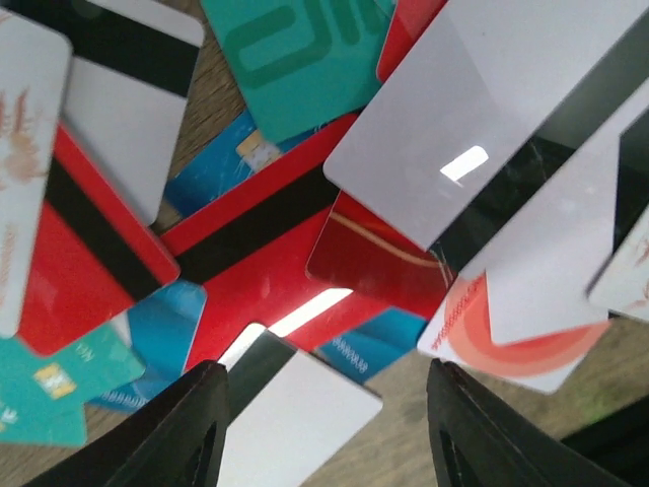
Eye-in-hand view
Question: If a flashlight at the teal card near column 302, row 56 were aimed straight at the white card near column 472, row 91, which way across the photo would its beam point, left or right?
Answer: Right

Question: Would pushing the teal card near column 302, row 56 away from the white card near column 472, row 91 send it rightward in this image?
Answer: No

